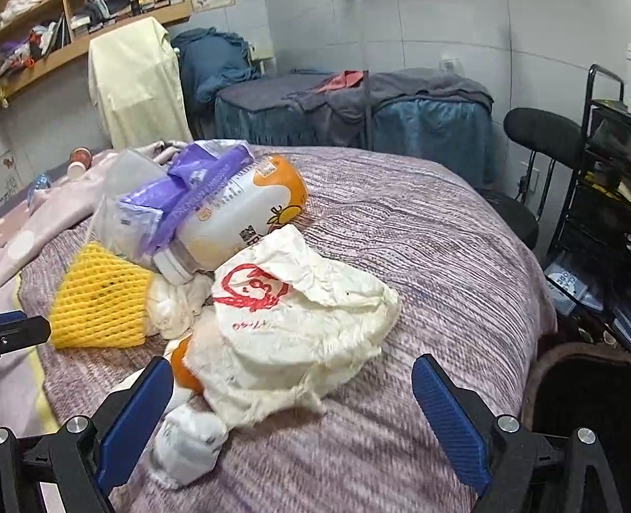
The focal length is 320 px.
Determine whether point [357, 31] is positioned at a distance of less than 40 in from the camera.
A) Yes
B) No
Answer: B
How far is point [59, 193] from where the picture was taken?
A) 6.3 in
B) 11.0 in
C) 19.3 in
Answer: C
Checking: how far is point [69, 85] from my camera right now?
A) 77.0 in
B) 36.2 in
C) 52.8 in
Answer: C
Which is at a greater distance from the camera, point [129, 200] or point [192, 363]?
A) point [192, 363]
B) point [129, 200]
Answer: B
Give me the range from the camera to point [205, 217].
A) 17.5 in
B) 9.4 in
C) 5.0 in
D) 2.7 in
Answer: B
